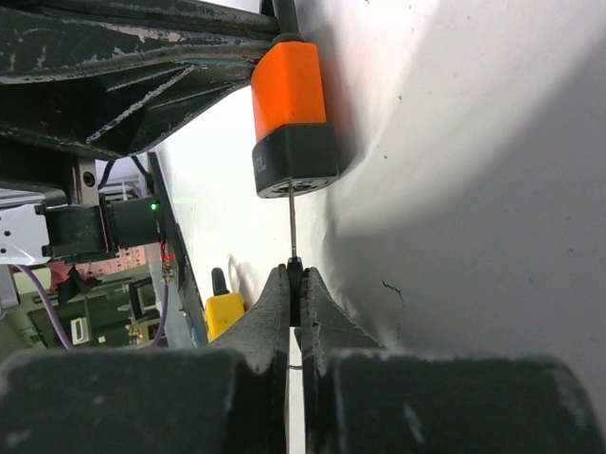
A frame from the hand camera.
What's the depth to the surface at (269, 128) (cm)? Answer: 12.6 cm
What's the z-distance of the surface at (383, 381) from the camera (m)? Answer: 0.033 m
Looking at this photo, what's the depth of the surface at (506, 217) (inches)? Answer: 3.2 in
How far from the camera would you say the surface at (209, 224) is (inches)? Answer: 13.1 in
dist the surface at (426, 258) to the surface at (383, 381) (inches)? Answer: 3.0 in
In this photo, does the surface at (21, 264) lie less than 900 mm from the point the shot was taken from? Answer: yes
